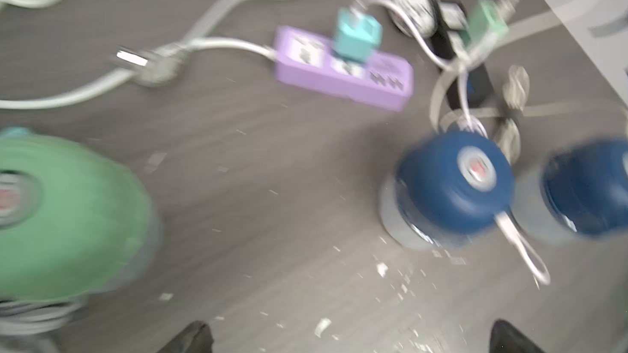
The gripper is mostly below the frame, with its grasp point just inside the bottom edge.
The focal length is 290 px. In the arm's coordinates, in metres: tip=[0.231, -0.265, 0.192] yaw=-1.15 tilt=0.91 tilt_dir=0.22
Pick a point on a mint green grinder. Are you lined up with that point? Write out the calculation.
Mint green grinder: at (22, 214)
Where the gripper would land if lowered vertically: (294, 323)
Gap right in the image ≈ -0.148 m
Gap up in the image ≈ 0.051 m
Image right, in the arm's axes = (cos(yaw), sin(yaw)) = (cos(-1.15), sin(-1.15)) = (0.408, -0.913)
Image up, in the arm's axes = (-sin(yaw), cos(yaw)) = (0.913, 0.408)
Move = gap right × image right + gap up × image up = -0.148 × (0.408, -0.913) + 0.051 × (0.913, 0.408) = (-0.014, 0.156) m
Target = tip + move = (0.231, -0.265) + (-0.014, 0.156) = (0.217, -0.109) m
Length of the move = √((-0.014)² + 0.156²) = 0.157 m
Lined up (within 0.02 m)? 0.157 ≥ 0.02, so no
